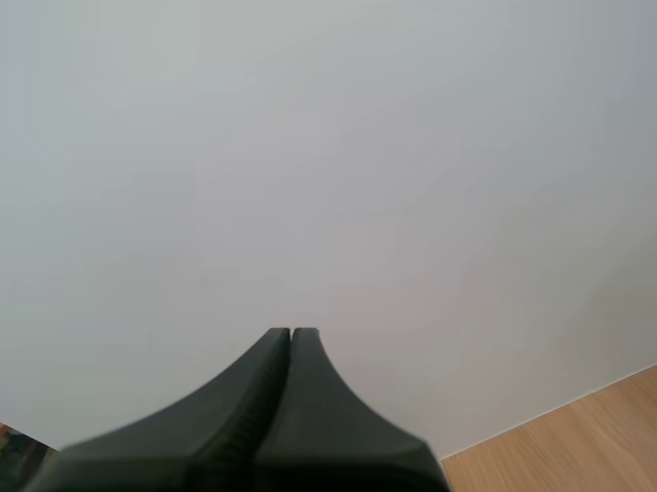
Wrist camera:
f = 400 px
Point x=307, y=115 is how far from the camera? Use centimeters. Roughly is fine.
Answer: about 32 cm
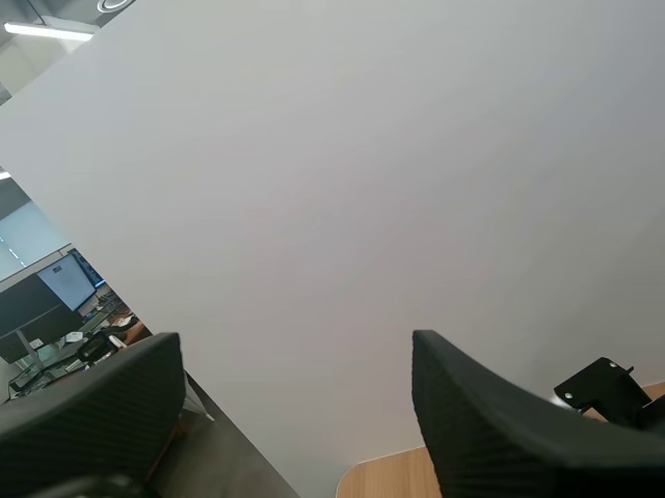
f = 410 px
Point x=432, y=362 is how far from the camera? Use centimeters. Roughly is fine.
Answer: about 10 cm
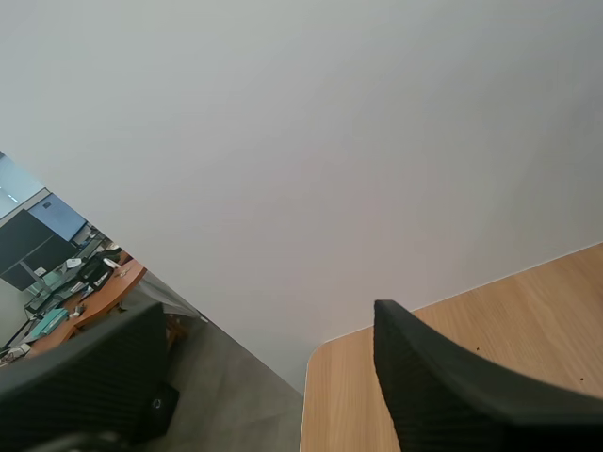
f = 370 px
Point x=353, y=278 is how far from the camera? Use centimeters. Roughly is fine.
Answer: about 65 cm
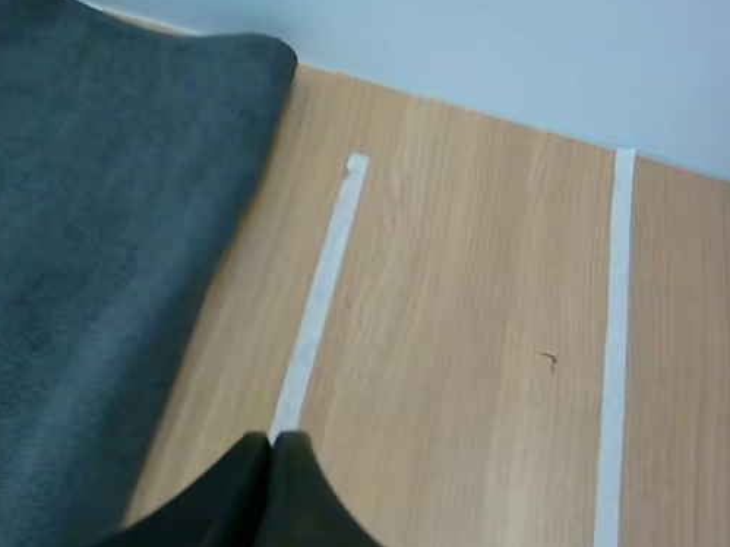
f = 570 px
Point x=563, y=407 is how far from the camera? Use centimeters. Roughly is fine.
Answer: about 30 cm
